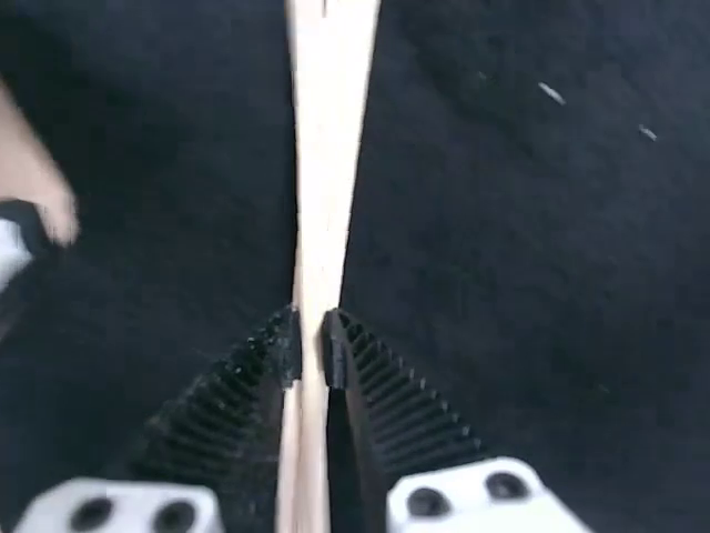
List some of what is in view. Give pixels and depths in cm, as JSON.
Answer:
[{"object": "wooden chopsticks", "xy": [328, 133], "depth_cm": 11.6}]

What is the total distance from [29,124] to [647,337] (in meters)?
0.16

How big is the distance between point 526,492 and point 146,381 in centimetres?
9.7

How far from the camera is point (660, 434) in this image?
138 millimetres

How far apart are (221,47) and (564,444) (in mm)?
134

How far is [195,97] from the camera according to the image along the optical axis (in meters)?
0.12

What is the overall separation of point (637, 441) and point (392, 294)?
0.08m

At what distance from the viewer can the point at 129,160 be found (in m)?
0.12

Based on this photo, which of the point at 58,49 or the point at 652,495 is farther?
the point at 652,495

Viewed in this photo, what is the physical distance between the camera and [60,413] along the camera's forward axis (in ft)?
0.44

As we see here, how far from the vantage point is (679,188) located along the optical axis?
0.403 ft

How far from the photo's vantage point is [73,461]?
13.6 cm

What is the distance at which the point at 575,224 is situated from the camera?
12.4 centimetres

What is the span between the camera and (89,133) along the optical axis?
117mm

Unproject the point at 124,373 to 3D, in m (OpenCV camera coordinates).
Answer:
(-0.058, 0.029, 0.131)

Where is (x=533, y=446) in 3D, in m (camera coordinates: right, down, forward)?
(0.051, 0.051, 0.138)
